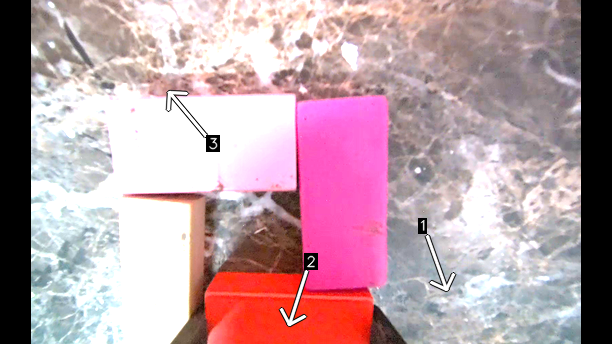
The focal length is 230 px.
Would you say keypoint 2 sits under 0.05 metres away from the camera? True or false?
false

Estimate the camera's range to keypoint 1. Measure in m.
0.100

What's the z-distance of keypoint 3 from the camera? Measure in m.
0.083

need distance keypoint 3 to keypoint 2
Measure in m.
0.091

